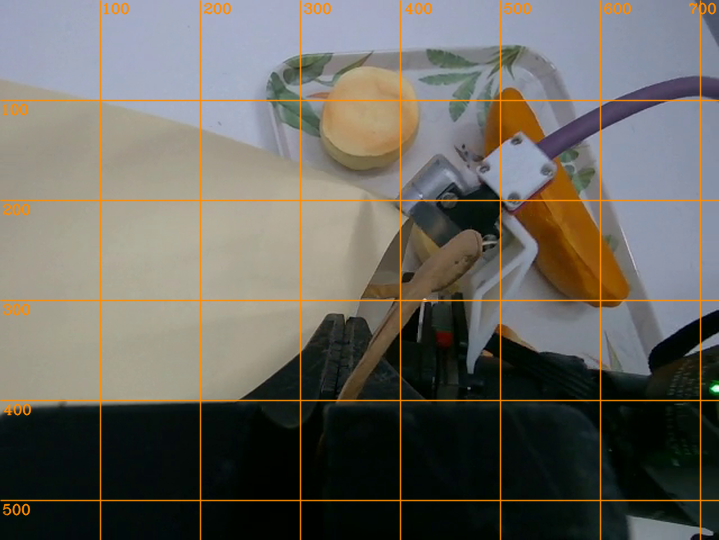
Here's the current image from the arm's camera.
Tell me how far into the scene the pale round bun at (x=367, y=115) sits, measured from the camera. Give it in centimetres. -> 33.8
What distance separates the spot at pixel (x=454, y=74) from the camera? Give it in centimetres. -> 43.0
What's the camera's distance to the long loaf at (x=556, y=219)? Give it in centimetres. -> 34.8
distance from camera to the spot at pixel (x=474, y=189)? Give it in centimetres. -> 14.8
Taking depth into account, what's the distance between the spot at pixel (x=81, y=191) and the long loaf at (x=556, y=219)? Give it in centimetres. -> 33.6
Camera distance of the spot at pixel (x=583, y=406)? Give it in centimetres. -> 16.4
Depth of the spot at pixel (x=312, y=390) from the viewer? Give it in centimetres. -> 8.5
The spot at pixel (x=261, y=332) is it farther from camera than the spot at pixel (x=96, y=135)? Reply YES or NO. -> NO
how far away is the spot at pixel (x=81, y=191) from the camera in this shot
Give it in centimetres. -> 26.4
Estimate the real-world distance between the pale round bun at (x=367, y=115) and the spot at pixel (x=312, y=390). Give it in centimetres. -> 29.2
